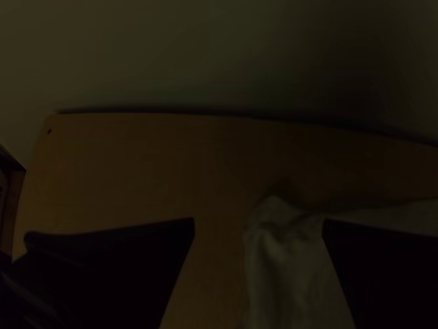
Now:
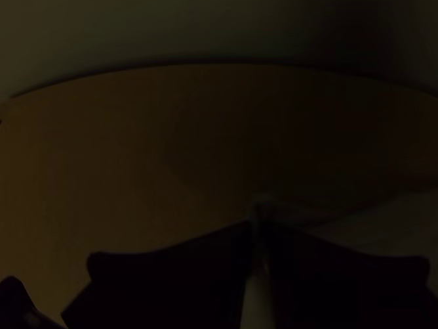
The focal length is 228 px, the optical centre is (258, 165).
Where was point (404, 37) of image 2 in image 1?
[369, 97]
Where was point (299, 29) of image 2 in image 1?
[293, 96]
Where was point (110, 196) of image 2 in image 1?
[162, 198]
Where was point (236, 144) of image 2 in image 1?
[249, 171]
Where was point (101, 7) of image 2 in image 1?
[161, 67]
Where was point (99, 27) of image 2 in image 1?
[157, 79]
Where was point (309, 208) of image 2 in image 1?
[293, 212]
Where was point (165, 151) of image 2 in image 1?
[203, 172]
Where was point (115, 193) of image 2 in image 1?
[166, 196]
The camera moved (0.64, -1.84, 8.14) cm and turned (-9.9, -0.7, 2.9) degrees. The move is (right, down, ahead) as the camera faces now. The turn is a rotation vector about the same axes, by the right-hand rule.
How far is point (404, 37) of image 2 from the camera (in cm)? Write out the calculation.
In image 1: (369, 97)
Lens distortion: too large to triangulate
Depth by eye ≈ 14.0 cm
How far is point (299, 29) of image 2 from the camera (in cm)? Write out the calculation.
In image 1: (293, 96)
Lens distortion: too large to triangulate
Depth by eye ≈ 14.6 cm
